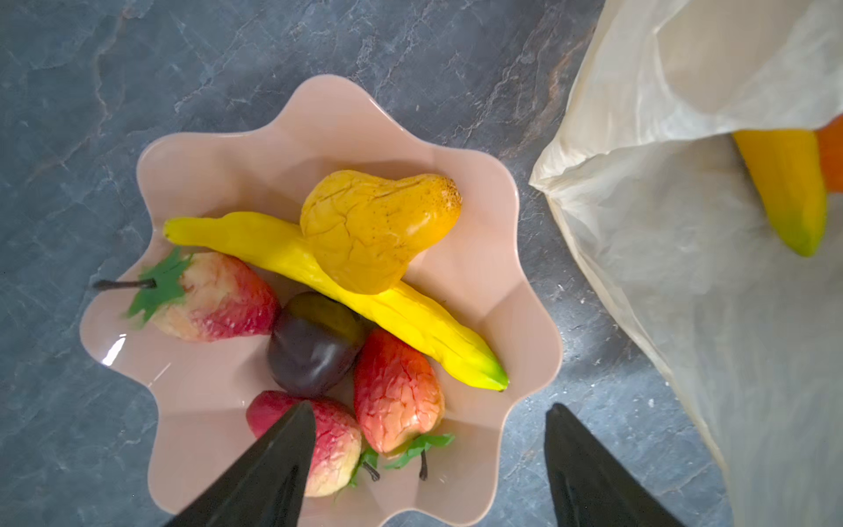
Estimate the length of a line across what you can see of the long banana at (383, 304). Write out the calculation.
Real size: about 17.8 cm
Endpoints: (200, 217), (498, 360)
Apparent size = sqrt((498 - 200)^2 + (360 - 217)^2) = 331 px
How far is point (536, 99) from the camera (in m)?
0.21
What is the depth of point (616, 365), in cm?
23.1
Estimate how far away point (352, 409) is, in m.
0.20
